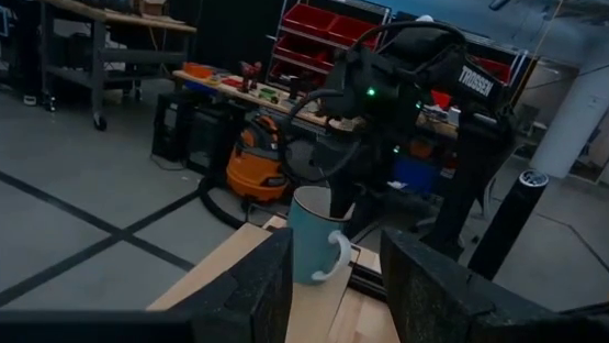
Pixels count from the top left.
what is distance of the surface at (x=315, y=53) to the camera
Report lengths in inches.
166.5 inches
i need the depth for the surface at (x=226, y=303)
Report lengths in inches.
2.4 inches
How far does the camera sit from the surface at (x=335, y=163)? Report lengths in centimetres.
42.1 centimetres
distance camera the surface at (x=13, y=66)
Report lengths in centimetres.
319.5 centimetres
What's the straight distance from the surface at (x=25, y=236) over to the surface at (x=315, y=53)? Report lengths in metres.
3.347 metres
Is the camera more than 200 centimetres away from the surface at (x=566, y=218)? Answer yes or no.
yes
